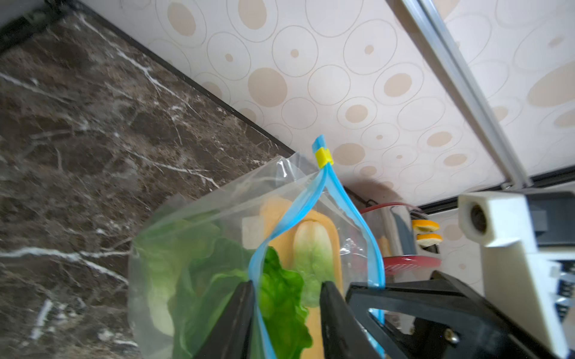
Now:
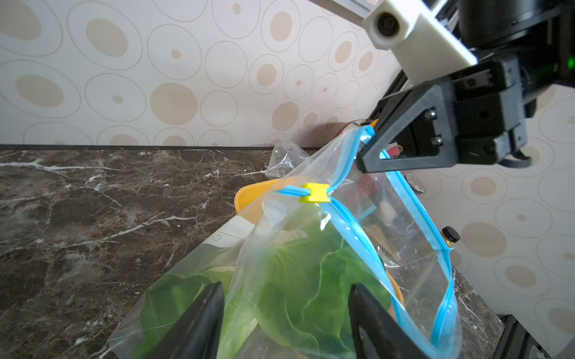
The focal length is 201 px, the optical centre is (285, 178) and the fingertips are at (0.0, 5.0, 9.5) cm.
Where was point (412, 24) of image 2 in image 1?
[504, 241]
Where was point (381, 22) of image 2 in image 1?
[474, 212]
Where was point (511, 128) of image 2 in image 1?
out of view
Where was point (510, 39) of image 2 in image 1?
out of view
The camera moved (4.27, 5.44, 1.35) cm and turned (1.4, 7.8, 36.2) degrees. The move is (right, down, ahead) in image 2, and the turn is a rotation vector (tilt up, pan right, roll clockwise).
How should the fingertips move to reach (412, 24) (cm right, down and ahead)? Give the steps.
In image 1: (504, 241)
Lens distortion: small, but non-square pixels can throw off triangulation
Depth by eye ≈ 15.1 cm
Right of the camera ≈ 9.6 cm
Down from the camera ≈ -10.9 cm
Offset = (right, down, depth) - fingertips = (9.6, -10.9, 15.1) - (0.0, 5.0, 9.5) = (9.6, -15.9, 5.6) cm
Between the fingers? no
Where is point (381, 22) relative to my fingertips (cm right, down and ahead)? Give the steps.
In image 1: (474, 212)
Lens distortion: small, but non-square pixels can throw off triangulation
Depth by eye ≈ 16.1 cm
Right of the camera ≈ 7.7 cm
Down from the camera ≈ -11.8 cm
Offset = (right, down, depth) - fingertips = (7.7, -11.8, 16.1) - (0.0, 5.0, 9.5) = (7.7, -16.8, 6.6) cm
Between the fingers? no
